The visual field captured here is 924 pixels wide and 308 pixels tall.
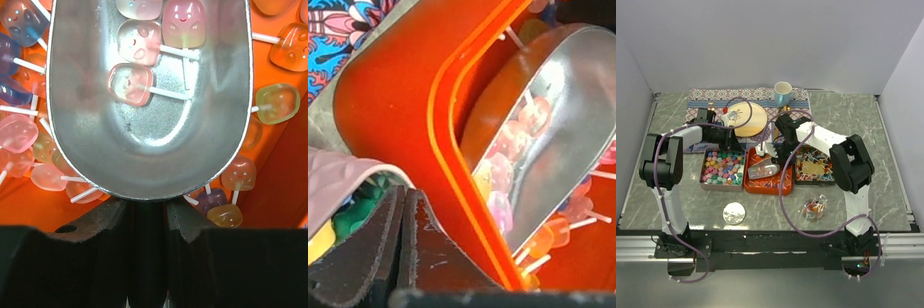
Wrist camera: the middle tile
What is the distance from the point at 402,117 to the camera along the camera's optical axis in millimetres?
157

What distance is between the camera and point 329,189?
13.2 centimetres

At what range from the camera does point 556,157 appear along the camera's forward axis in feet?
0.873

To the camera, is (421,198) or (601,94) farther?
(601,94)

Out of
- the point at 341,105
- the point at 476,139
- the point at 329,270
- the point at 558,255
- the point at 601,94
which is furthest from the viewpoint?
the point at 558,255

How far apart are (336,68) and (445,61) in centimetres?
4.3

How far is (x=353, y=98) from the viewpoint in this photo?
175 millimetres

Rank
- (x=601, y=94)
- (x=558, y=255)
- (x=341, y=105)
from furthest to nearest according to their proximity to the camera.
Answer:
(x=558, y=255) > (x=601, y=94) > (x=341, y=105)

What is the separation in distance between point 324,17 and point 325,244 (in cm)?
8.1

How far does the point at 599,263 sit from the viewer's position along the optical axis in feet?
0.943

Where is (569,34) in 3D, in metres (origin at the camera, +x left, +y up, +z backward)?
(-0.050, 0.057, -0.228)

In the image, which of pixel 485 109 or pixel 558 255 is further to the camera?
pixel 558 255

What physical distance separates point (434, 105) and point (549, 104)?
0.125 m

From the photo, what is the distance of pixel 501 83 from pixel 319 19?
96 millimetres

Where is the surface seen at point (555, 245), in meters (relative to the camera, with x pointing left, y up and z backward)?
(-0.057, -0.056, -0.297)

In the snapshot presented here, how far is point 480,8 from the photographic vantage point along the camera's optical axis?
0.178 metres

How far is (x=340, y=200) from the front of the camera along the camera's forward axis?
128 millimetres

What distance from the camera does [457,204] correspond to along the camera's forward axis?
0.571 feet

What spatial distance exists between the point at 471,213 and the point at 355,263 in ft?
0.316

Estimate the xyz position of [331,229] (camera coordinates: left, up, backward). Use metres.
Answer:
(0.048, -0.027, -0.171)

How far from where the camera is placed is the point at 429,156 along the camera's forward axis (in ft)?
0.520

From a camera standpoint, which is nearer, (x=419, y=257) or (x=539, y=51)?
(x=419, y=257)

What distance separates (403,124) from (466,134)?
0.068m
